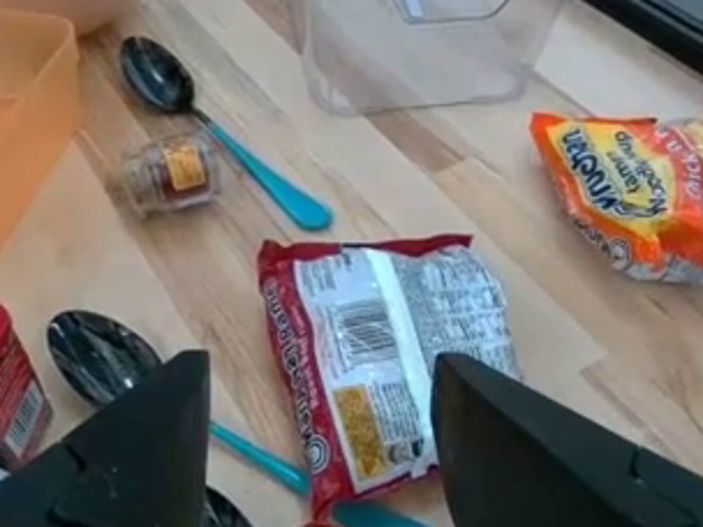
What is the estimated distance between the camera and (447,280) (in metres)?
0.365

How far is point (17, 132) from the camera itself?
40.9cm

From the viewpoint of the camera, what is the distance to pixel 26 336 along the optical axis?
37.5cm

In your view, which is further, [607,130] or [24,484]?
[607,130]

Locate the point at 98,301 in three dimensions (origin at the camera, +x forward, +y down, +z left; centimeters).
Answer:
(39.3, 2.1, 13.7)

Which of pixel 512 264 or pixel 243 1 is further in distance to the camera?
pixel 243 1

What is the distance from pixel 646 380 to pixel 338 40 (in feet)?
0.835

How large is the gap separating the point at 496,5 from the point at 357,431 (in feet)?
0.898

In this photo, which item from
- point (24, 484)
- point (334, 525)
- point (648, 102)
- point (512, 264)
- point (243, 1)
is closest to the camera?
point (24, 484)

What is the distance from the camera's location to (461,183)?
47.2cm

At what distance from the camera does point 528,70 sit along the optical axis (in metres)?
0.517

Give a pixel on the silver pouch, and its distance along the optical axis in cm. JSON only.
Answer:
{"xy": [380, 329], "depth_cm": 34.3}

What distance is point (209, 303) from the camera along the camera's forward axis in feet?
1.305

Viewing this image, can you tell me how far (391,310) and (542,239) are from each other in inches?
5.40

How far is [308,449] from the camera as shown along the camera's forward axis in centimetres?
32.2

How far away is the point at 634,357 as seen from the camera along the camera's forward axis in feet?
1.309

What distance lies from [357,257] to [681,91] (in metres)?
0.307

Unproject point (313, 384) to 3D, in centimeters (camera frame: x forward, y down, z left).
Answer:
(33.2, 5.3, 1.8)
